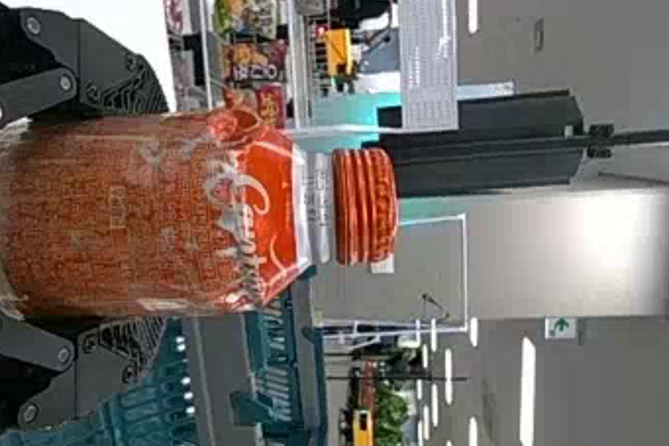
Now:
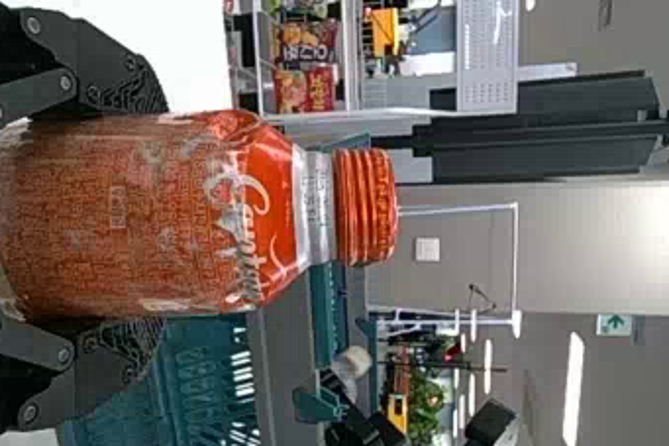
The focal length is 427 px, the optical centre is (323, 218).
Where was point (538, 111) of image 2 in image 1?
[477, 127]
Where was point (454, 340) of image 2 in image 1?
[415, 352]
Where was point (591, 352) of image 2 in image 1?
[542, 357]
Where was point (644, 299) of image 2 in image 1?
[581, 301]
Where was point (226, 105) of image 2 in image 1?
hidden
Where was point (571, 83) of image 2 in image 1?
[506, 101]
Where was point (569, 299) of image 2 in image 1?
[517, 305]
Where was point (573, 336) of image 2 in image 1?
[525, 342]
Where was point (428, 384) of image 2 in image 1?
[392, 396]
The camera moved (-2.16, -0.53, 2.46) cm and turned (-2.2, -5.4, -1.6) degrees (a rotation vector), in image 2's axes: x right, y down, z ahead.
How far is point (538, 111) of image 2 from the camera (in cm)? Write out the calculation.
In image 1: (477, 127)
Lens distortion: small
With the camera's turn undone = (477, 127) rotated by (2.2, 5.4, 1.6) degrees = (529, 111)
Shift in x = 529 - 538 = -9 px, too small to triangulate
Depth by eye: about 142.0 cm
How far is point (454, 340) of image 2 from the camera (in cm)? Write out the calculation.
In image 1: (415, 352)
Lens distortion: small
With the camera's turn undone = (415, 352) rotated by (2.2, 5.4, 1.6) degrees = (453, 340)
Shift in x = 453 - 454 = -1 px, too small to triangulate
Depth by eye: about 776.3 cm
